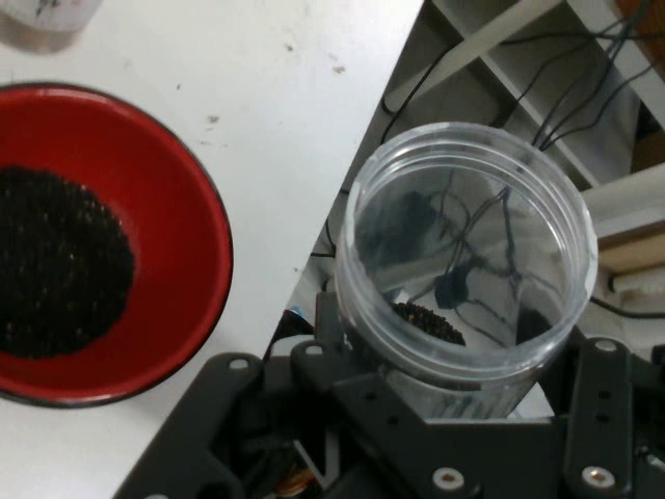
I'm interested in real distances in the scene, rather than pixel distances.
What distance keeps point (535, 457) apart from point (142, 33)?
0.377m

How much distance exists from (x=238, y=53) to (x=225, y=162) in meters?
0.086

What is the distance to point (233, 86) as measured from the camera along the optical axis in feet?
1.434

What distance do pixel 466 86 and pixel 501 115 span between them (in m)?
0.126

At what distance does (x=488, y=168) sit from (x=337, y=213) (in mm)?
929

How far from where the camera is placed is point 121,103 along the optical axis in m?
0.317

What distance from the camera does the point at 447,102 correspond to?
56.14 inches

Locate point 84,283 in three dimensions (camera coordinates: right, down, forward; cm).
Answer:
(-12.9, 1.8, 32.8)

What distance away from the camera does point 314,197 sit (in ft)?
1.494

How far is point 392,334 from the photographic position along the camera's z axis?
153mm

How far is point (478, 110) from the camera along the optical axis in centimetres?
148.7

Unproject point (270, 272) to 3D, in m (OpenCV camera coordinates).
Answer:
(-0.042, 0.016, 0.418)

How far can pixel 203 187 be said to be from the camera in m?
0.336

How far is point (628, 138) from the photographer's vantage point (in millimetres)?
1440

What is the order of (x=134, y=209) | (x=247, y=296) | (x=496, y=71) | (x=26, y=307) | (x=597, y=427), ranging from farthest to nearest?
(x=496, y=71) > (x=247, y=296) > (x=134, y=209) > (x=26, y=307) > (x=597, y=427)

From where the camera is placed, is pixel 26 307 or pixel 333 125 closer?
pixel 26 307

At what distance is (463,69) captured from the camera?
1487 mm

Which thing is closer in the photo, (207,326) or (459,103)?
(207,326)

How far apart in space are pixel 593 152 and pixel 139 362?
1.248 m

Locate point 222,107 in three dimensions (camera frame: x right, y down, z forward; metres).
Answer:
(-0.075, -0.096, 0.427)

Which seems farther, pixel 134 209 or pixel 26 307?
pixel 134 209

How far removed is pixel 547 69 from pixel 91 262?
46.67 inches

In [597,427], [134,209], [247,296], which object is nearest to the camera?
[597,427]
